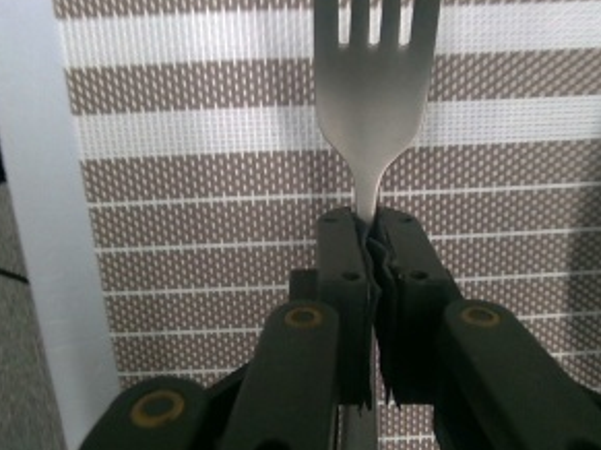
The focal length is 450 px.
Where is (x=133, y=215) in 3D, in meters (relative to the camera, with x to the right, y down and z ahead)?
(-0.045, -0.003, 0.124)

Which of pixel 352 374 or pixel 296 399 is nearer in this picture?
pixel 296 399

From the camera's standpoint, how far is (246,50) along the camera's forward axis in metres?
0.11

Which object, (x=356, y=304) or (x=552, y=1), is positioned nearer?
(x=356, y=304)

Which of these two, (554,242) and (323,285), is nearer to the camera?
(323,285)

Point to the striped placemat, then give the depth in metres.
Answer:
(525, 155), 0.116 metres

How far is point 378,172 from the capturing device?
0.09 meters

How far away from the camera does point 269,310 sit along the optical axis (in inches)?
5.19

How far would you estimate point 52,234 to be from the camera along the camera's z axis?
0.13 m

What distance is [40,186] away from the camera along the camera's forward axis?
0.403 ft

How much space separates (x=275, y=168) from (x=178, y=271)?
0.133ft

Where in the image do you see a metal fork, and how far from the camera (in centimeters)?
[368, 102], 8.7 centimeters

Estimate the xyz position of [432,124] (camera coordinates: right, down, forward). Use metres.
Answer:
(0.035, -0.026, 0.115)

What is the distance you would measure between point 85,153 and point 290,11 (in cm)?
6.4

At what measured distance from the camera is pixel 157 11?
4.29 inches

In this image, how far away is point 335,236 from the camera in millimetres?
89

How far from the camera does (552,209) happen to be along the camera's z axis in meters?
0.12

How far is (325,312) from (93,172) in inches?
3.22

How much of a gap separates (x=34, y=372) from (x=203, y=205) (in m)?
0.93
